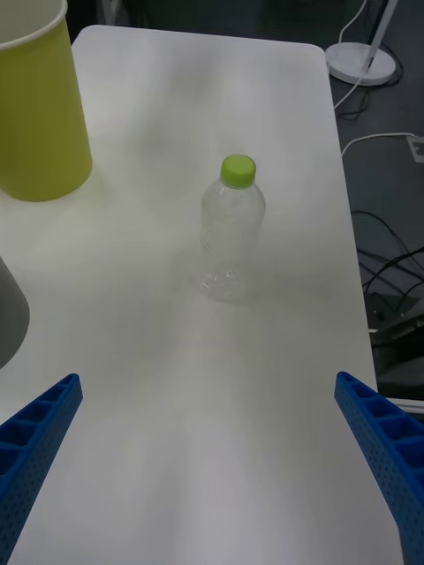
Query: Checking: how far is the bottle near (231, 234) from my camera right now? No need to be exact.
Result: The bottle near (231, 234) sits about 35 cm away.
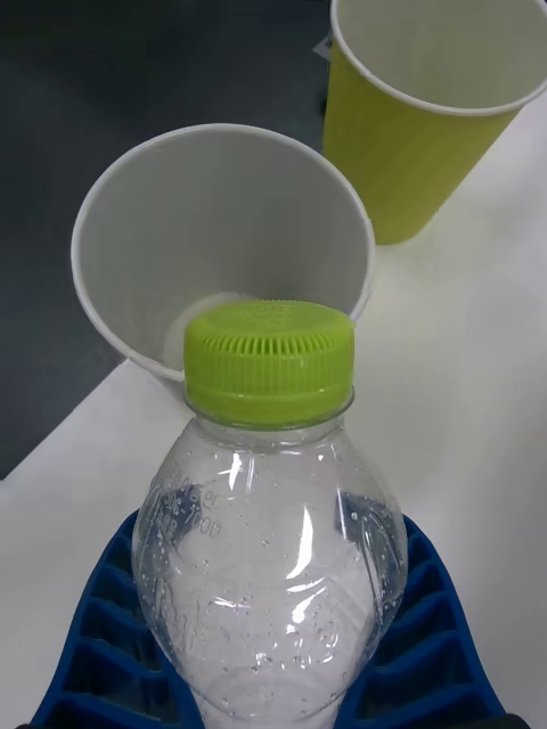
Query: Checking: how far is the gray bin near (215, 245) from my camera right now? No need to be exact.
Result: The gray bin near (215, 245) sits about 46 cm away.
